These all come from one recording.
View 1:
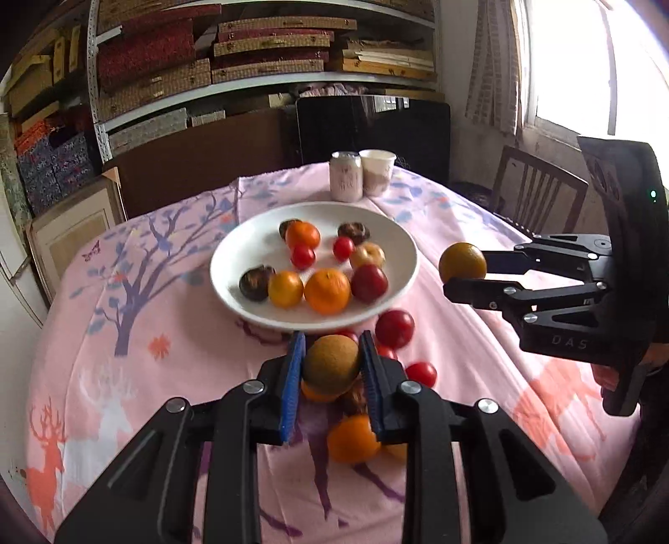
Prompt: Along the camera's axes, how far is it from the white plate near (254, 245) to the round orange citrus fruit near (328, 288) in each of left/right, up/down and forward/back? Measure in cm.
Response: 10.7 cm right, 5.6 cm down and 11.4 cm back

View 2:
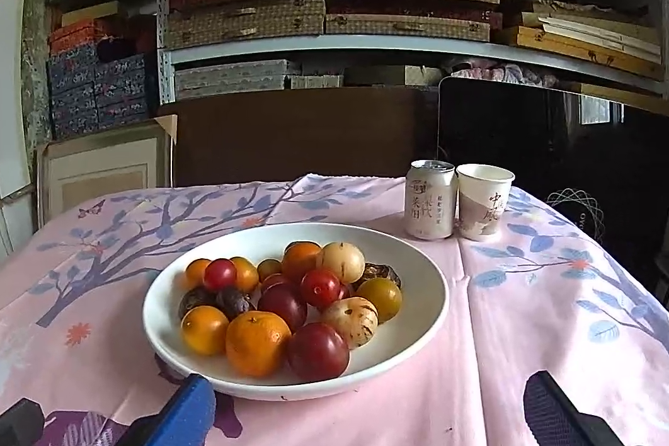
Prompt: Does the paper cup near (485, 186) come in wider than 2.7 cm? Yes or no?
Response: Yes

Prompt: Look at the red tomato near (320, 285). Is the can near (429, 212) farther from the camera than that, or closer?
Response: Farther

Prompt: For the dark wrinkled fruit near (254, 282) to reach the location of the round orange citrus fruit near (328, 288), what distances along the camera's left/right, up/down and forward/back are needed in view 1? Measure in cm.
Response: 8.1 cm right, 0.5 cm down and 2.9 cm back

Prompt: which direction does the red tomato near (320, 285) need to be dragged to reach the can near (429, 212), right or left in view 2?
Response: Right

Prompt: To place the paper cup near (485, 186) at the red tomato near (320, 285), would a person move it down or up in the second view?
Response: Down

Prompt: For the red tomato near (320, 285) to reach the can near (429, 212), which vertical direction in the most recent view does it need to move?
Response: Up

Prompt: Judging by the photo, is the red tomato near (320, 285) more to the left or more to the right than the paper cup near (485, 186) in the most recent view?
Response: Left

